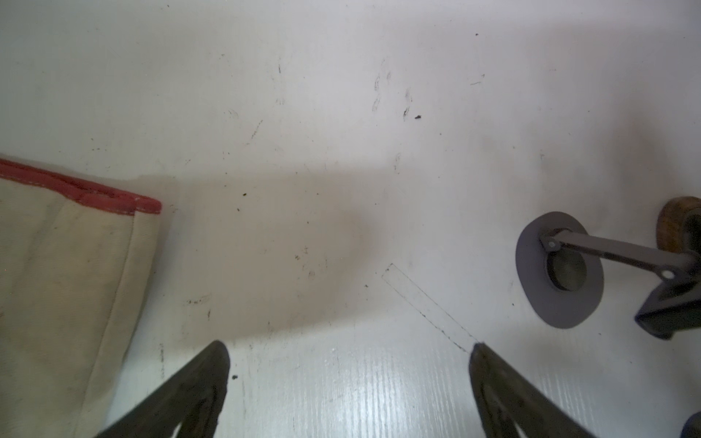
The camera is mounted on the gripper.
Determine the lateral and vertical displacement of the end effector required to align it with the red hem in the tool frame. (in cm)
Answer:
Left by 13 centimeters, up by 4 centimeters.
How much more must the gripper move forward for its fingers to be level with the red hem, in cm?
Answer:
6 centimeters.
